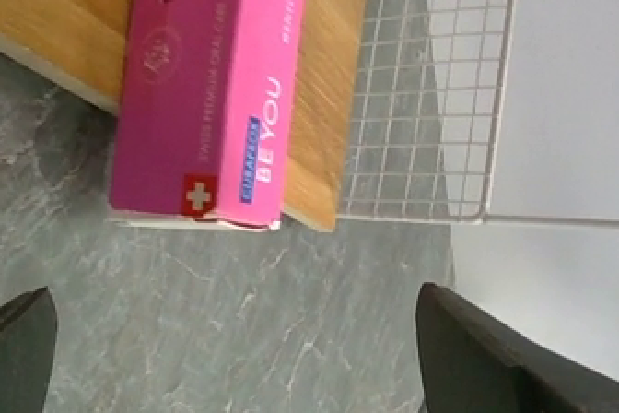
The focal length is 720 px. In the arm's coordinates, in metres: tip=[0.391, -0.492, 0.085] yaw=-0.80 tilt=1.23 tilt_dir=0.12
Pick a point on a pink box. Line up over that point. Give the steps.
Pink box: at (201, 153)
Where the gripper would land: (5, 285)
Error right in the picture ≈ 0.023 m
Error up in the picture ≈ 0.034 m
Picture right, in the arm's axes = (cos(yaw), sin(yaw)) = (cos(-0.80), sin(-0.80)) = (0.697, -0.717)
Picture up, in the arm's axes = (-sin(yaw), cos(yaw)) = (0.717, 0.697)
Move = error right × picture right + error up × picture up = 0.023 × (0.697, -0.717) + 0.034 × (0.717, 0.697) = (0.040, 0.007) m
New position = tip + move = (0.391, -0.492) + (0.040, 0.007) = (0.431, -0.485) m
Distance to move = √(0.040² + 0.007²) = 0.041 m
Already lined up (within 0.02 m)? 0.041 ≥ 0.02, so no
